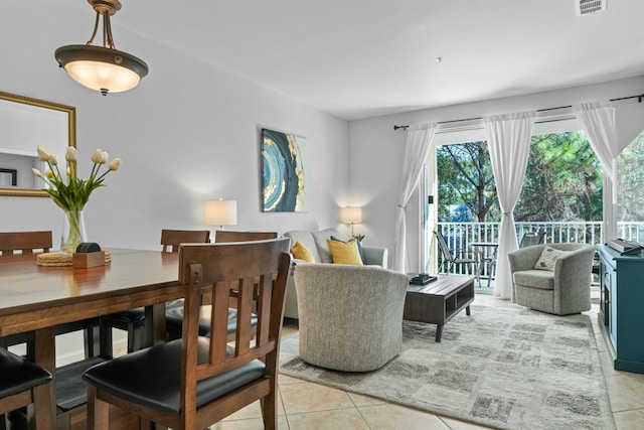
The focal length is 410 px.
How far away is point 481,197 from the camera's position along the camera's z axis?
29.0 feet

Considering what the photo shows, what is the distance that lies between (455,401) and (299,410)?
0.91 metres

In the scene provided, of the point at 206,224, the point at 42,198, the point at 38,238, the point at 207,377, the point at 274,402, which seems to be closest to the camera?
the point at 207,377

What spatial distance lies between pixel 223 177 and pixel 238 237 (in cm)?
221

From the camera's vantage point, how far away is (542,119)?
5434mm

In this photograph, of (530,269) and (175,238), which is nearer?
(175,238)

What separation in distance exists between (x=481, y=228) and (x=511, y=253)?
8.88 ft

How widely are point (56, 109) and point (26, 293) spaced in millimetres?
2458

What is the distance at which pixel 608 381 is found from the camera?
8.88 feet

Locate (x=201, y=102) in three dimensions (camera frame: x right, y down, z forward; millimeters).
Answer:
(-1246, -1168, 4273)

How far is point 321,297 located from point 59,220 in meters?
2.06

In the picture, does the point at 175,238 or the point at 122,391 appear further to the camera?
the point at 175,238

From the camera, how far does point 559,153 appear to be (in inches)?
327

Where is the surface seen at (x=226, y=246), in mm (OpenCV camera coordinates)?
(-275, 90, 1191)

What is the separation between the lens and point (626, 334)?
9.39 ft

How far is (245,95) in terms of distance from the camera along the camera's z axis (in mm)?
4840

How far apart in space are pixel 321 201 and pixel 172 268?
15.2 ft

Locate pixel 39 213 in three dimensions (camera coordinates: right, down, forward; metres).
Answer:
(-2.06, -0.01, 3.00)

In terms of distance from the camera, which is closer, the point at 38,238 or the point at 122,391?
the point at 122,391

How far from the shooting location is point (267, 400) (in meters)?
1.48

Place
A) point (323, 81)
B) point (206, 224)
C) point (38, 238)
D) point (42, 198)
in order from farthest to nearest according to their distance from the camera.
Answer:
point (323, 81), point (206, 224), point (42, 198), point (38, 238)

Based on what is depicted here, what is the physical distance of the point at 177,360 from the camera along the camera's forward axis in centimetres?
141

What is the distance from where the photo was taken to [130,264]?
72.1 inches
